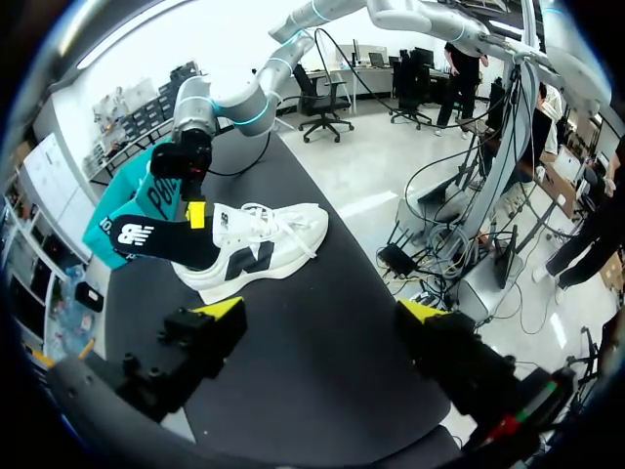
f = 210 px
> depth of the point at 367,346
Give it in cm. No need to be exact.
26 cm
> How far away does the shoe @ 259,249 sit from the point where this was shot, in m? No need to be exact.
0.31 m
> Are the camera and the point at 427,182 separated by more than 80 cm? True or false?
True
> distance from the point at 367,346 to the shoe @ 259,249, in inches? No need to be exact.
9 in
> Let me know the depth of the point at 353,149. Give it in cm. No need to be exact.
203 cm
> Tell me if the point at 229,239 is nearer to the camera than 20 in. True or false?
True
